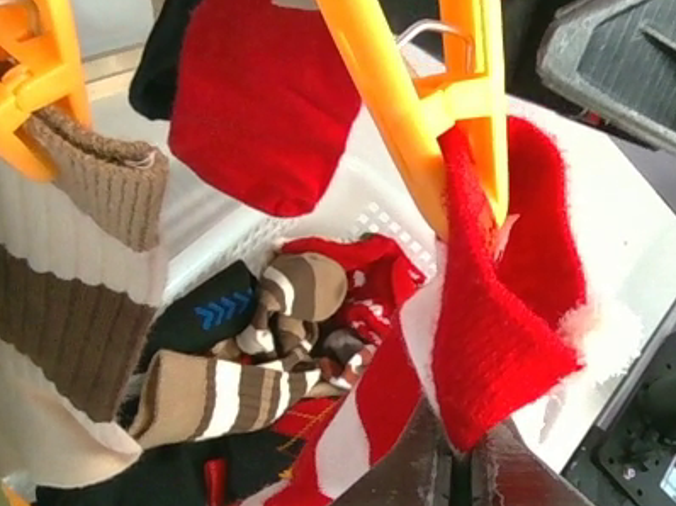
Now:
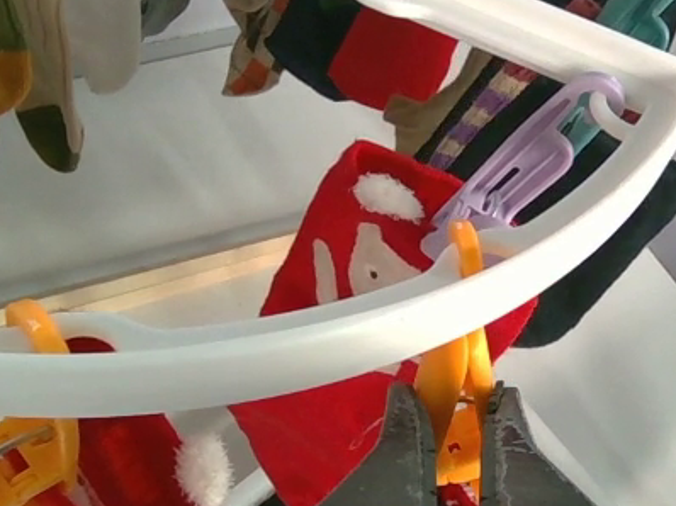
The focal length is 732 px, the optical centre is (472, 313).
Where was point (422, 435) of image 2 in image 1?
on the gripper
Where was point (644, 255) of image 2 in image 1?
hidden
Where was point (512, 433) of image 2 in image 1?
on the gripper
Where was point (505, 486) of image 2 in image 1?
on the gripper
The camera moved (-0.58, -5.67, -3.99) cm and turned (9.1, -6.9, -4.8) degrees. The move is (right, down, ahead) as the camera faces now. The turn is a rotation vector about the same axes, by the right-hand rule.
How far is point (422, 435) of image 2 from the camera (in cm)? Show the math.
Match in image 1: it moves with the camera, so can't triangulate
Estimated depth ≈ 11.4 cm
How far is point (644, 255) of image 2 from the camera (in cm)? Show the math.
Match in image 1: hidden, so can't triangulate
Estimated depth ≈ 90.6 cm
